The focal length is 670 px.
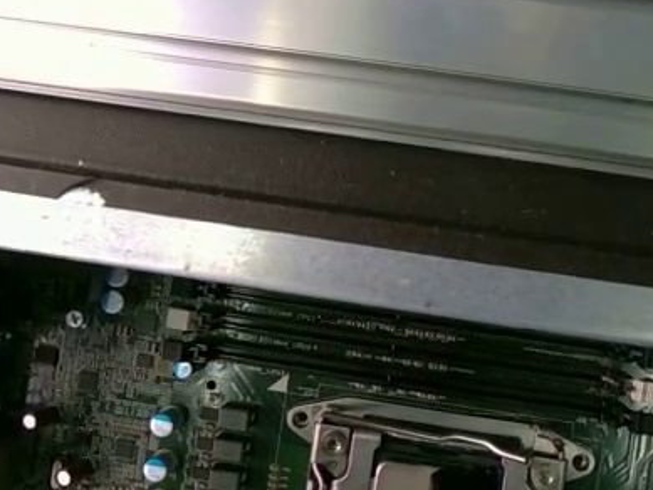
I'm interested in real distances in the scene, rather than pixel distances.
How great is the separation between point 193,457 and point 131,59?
0.492ft

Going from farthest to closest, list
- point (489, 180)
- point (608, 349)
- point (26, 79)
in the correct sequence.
1. point (26, 79)
2. point (608, 349)
3. point (489, 180)

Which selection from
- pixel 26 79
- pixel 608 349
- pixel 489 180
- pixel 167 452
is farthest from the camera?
pixel 26 79

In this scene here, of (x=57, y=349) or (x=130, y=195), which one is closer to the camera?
(x=130, y=195)

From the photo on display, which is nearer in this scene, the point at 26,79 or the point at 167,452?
the point at 167,452

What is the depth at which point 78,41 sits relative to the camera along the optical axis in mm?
264

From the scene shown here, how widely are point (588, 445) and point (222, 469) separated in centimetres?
12.1

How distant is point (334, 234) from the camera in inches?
2.97

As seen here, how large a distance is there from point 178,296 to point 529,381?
11.7 cm

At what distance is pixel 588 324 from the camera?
0.07 metres

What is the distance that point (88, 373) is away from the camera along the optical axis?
23.5 cm

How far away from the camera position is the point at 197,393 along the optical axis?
23.1cm

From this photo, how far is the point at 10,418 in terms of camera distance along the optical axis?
23.6cm

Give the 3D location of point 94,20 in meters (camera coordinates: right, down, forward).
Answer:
(-0.089, -0.087, 0.263)

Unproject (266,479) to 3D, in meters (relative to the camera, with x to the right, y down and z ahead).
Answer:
(-0.020, 0.079, 0.227)

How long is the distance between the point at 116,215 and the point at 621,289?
0.190ft

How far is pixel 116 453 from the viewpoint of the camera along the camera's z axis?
23.3 centimetres

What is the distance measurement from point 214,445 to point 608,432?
130 millimetres

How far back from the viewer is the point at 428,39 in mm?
245

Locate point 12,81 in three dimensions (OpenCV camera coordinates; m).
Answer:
(-0.122, -0.064, 0.268)

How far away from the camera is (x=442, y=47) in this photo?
24.5 cm

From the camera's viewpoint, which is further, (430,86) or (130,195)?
(430,86)

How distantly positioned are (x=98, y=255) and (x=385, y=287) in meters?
0.03
